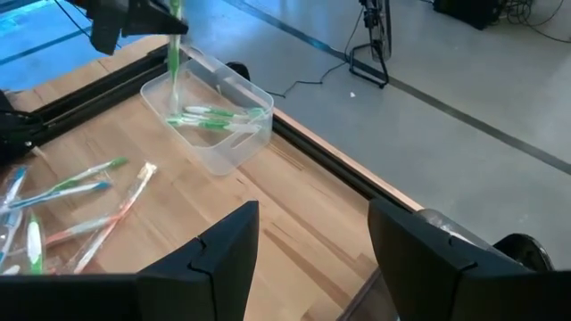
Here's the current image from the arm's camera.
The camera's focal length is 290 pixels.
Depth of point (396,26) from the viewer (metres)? Roughly 2.317 m from the viewpoint.
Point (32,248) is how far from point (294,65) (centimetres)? roughly 188.5 cm
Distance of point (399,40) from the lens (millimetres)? I'd say 2193 mm.
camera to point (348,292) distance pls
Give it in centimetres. 34.7 cm, roughly.
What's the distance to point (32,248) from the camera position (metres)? Estimated at 0.367 m.
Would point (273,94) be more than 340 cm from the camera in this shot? Nope.
